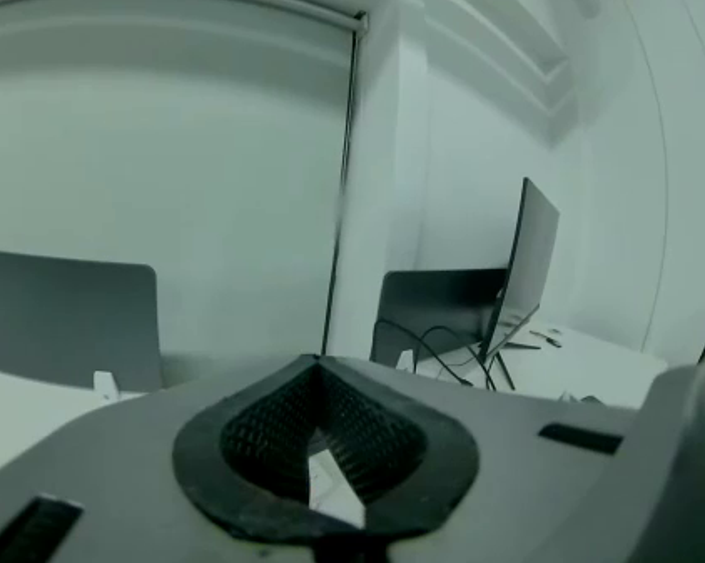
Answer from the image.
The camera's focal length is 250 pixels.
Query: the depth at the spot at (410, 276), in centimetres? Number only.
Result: 55.4
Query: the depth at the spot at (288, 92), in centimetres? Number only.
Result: 55.1
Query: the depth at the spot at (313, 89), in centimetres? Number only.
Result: 58.0
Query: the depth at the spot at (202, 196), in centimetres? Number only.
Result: 53.5
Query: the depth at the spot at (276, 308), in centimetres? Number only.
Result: 71.8
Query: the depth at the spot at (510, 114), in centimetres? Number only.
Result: 75.0
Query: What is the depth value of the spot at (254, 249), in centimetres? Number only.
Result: 63.9
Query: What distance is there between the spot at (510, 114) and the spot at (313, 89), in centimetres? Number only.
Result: 73.9
